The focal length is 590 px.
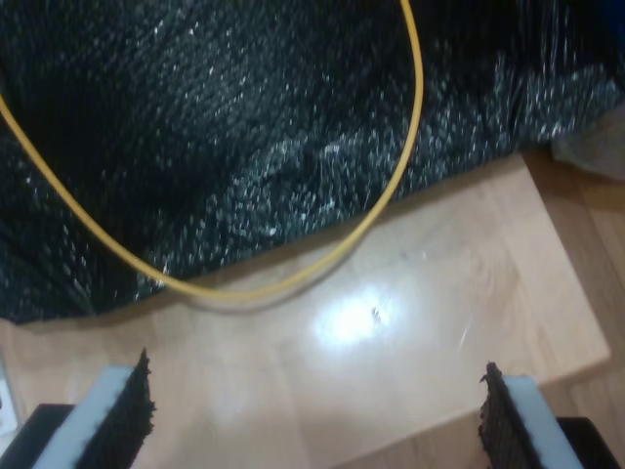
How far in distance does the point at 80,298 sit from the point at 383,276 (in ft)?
0.781

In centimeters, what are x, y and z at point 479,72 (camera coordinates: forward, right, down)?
(48.6, 13.0, -13.0)

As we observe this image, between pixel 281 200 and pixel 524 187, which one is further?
pixel 524 187

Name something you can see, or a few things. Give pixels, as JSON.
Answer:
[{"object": "cable", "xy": [293, 278]}]

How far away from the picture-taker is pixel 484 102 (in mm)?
482

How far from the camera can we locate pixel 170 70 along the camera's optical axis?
0.475 meters

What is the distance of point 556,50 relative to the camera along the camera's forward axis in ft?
1.619

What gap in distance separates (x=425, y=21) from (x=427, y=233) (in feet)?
0.570

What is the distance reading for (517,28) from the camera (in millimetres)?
495

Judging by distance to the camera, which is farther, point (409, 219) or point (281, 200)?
point (409, 219)

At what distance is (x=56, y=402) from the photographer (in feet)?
1.593

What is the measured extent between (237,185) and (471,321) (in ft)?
0.723

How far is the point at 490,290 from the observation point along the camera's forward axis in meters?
0.496

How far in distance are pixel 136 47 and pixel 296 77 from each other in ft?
0.424

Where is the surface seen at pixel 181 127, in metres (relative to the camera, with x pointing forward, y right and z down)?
(0.468, -0.109, -0.083)

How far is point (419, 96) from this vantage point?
476 millimetres

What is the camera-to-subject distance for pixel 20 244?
0.448m
